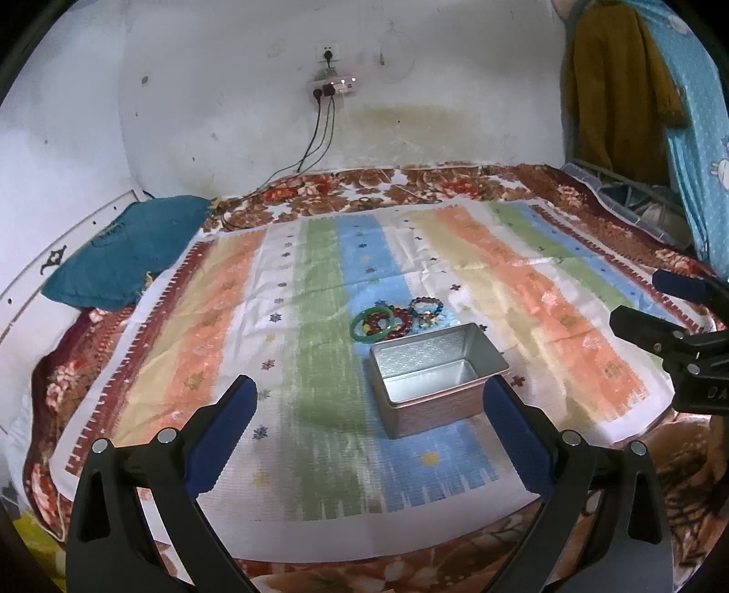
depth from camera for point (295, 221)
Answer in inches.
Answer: 33.7 inches
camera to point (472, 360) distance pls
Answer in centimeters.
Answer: 35.6 centimeters
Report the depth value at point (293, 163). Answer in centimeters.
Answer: 101.3 centimeters
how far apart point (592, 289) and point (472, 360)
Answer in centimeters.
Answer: 39.4 centimeters
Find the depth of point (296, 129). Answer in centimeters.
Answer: 93.0 centimeters
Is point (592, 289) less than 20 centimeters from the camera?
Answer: no
